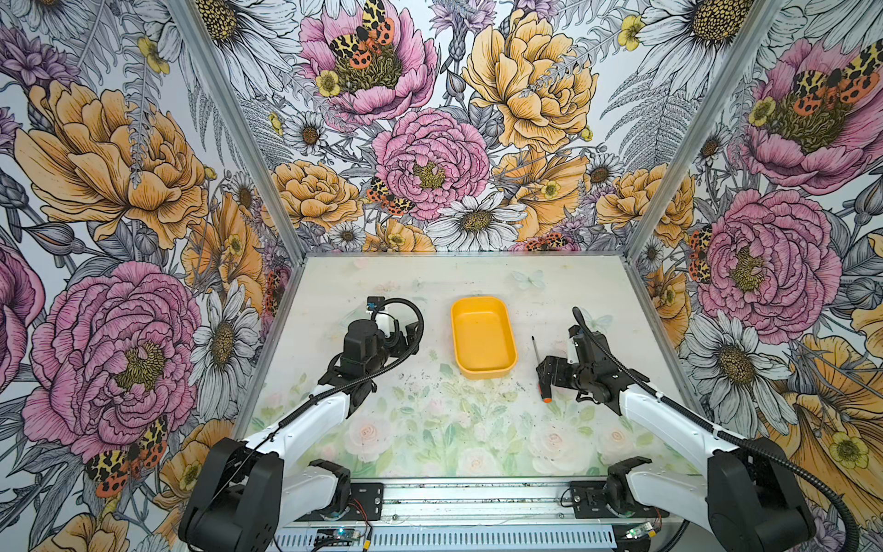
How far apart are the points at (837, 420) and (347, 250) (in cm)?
129.9
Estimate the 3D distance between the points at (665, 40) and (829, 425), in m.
0.85
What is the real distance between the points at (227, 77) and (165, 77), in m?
0.17
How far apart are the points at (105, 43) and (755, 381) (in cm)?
139.8
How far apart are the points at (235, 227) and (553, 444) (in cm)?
97.4
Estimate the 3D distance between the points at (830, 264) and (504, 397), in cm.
69.3
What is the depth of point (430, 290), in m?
1.14
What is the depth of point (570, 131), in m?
0.95
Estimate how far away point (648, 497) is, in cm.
60.8
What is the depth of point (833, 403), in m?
0.62
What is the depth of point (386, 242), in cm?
124.5
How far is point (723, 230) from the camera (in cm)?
86.3
